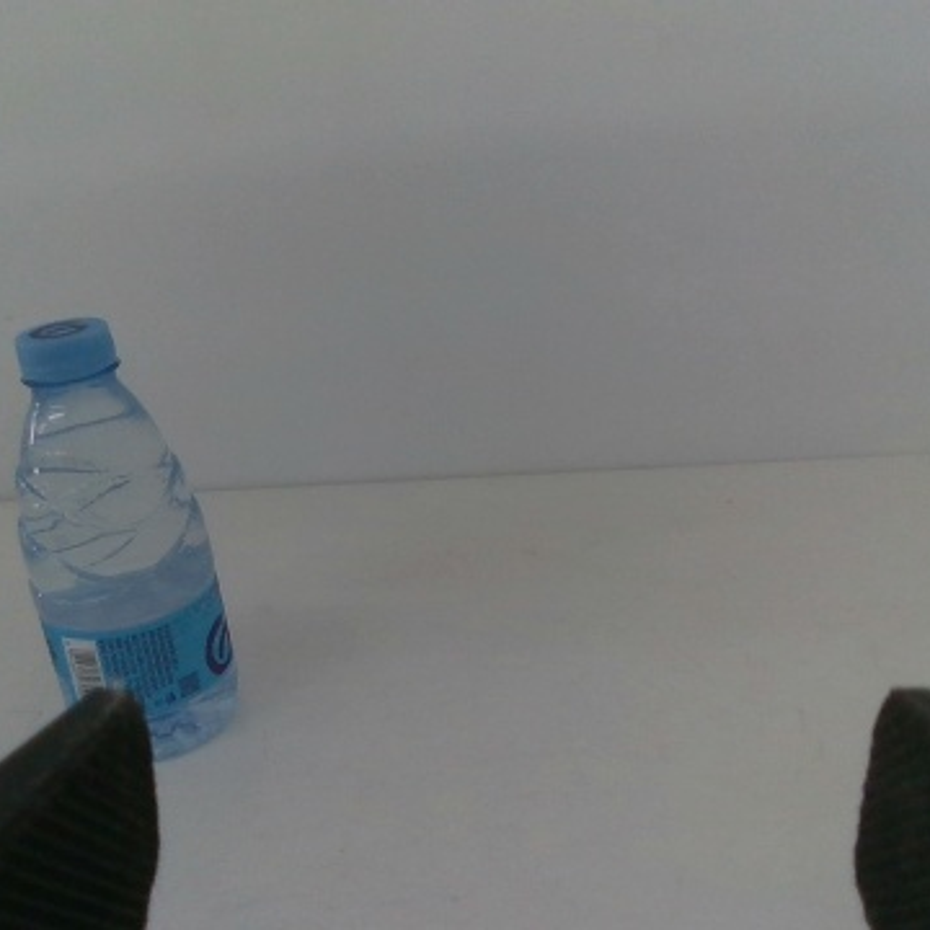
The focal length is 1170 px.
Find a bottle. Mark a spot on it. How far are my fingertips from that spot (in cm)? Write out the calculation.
Where the fingertips would meet: at (511, 775), depth ≈ 11.9 cm
Bottle: at (112, 528), depth ≈ 40.4 cm
Ahead = object depth − fingertip depth = 40.4 − 11.9 = 28.5 cm
Right of the fingertips ≈ -12.2 cm
Down from the fingertips ≈ -0.9 cm
Total distance = √(ahead² + right² + down²) = √(28.5² + (-12.2)² + (-0.9)²) = 31.0 cm
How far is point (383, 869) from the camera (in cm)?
37.5
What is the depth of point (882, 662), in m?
0.46
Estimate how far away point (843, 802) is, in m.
0.39
